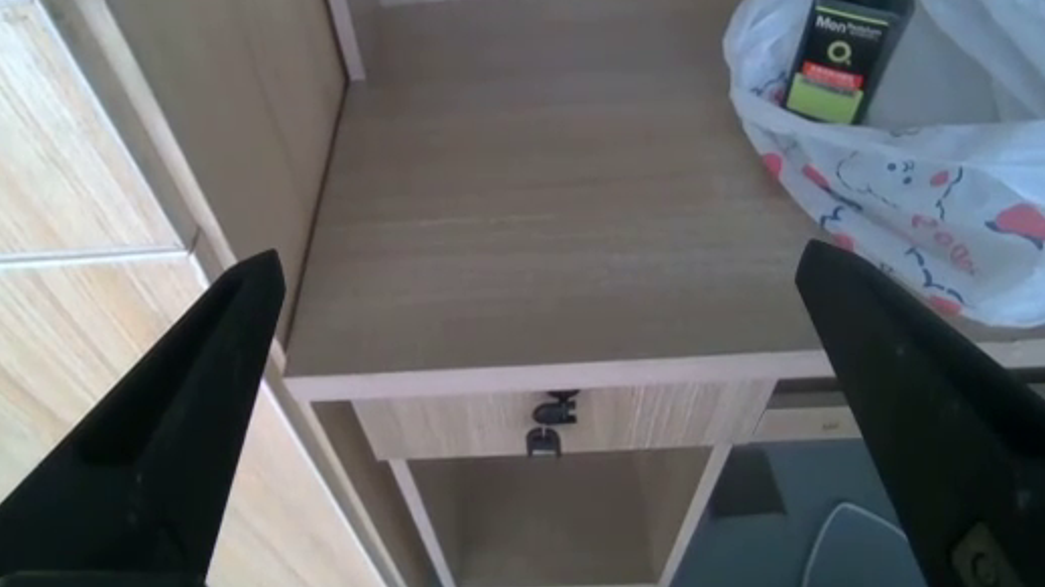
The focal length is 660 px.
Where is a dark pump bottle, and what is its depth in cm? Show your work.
Location: (860, 15)
Edges: (812, 11), (894, 44)
Apparent span = √((894 - 812)² + (44 - 11)²) = 88 px
Actual span ≈ 6.0 cm
Distance = focal length · actual span / apparent span = 660 · 6.0 / 88 = 45.0 cm
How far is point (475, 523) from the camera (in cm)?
93.2
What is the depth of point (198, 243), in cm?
34.4
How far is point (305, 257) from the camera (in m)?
0.486
